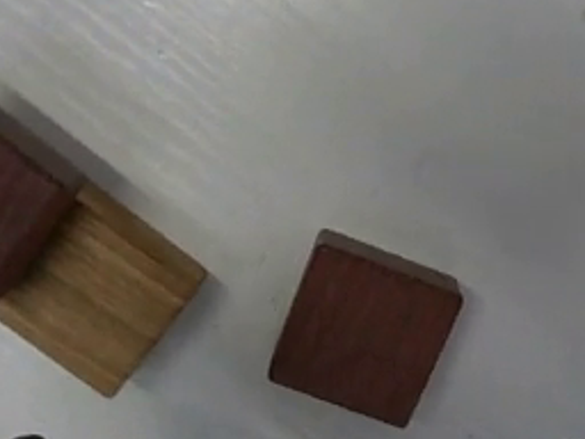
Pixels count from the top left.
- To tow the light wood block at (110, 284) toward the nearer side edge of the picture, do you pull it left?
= yes
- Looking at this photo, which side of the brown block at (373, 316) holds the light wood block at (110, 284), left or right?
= left
